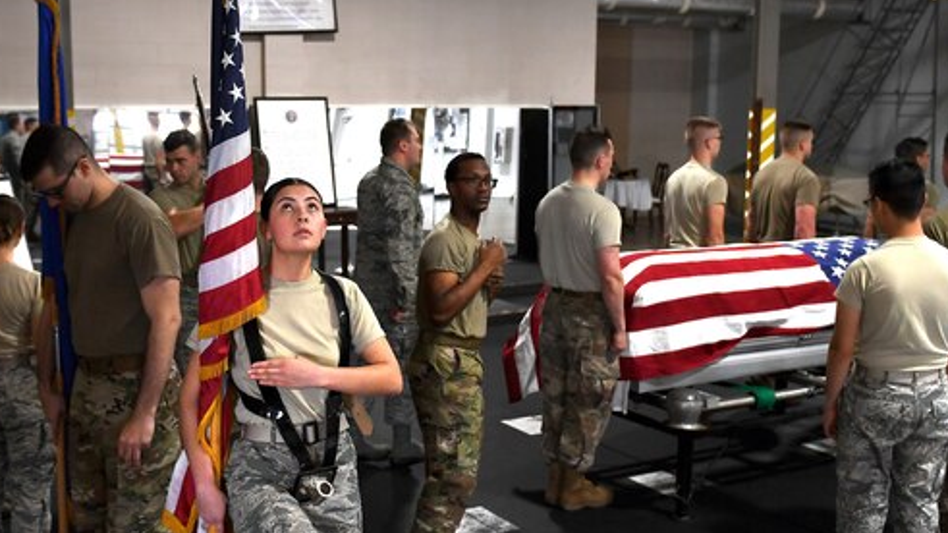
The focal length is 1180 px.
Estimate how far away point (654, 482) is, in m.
5.516
